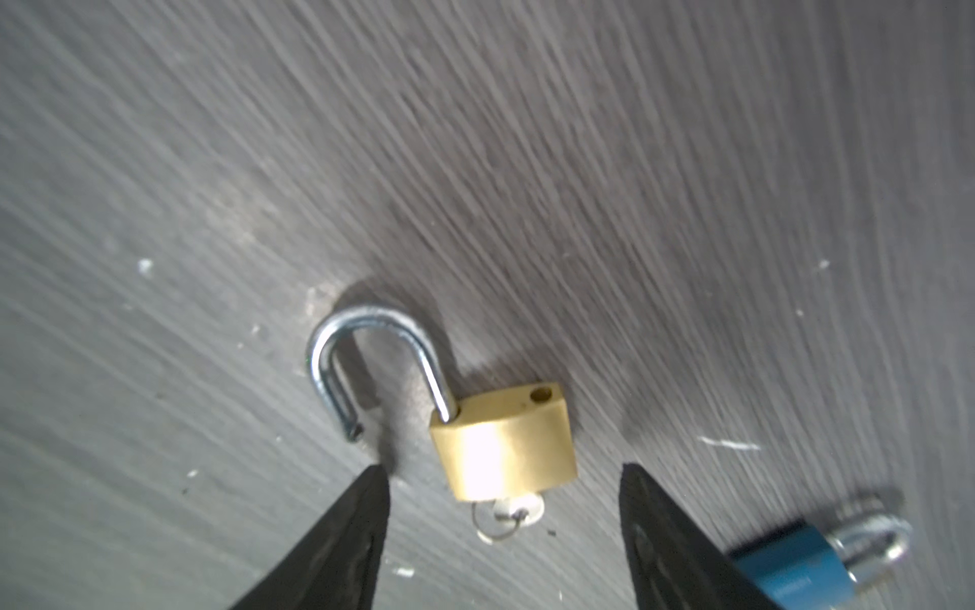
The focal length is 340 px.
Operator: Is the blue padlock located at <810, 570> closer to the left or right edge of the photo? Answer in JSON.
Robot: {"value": "right"}
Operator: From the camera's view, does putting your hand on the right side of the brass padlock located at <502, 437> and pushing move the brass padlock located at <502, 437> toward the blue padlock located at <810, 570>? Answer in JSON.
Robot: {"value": "no"}
